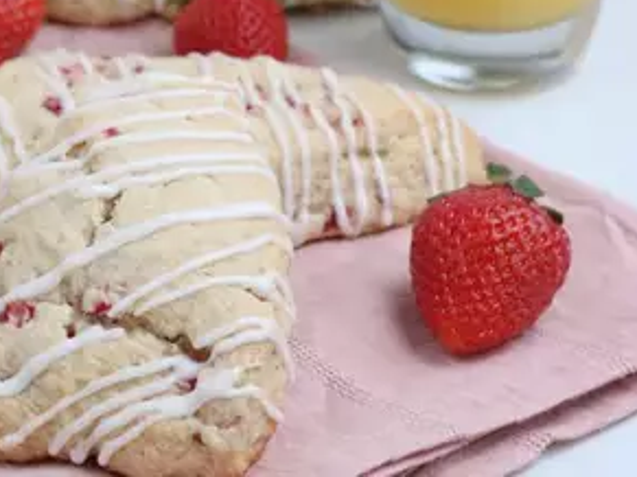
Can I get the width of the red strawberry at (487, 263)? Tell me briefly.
Roughly 1.3 inches.
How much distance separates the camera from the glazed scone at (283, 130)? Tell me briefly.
Estimated at 26.3 inches.
